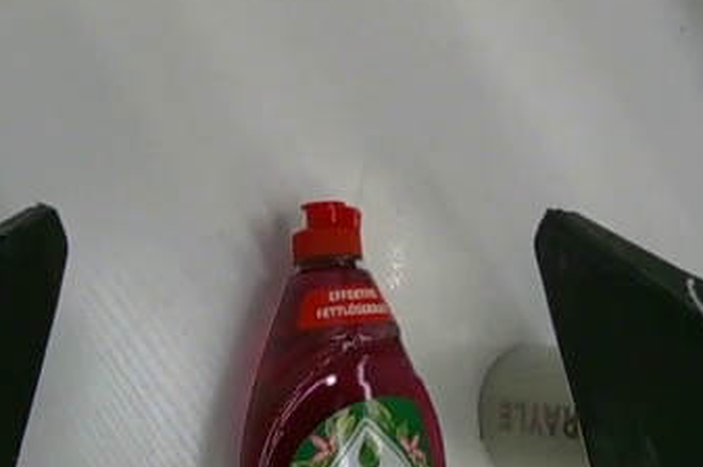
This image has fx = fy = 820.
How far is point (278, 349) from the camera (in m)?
0.331
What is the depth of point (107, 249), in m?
0.342
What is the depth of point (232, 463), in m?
0.342
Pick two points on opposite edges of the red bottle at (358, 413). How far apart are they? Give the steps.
Real span ≈ 7.9 cm
Edges: (247, 424), (430, 406)
Apparent span = sqrt((430 - 247)^2 + (424 - 406)^2) = 184 px
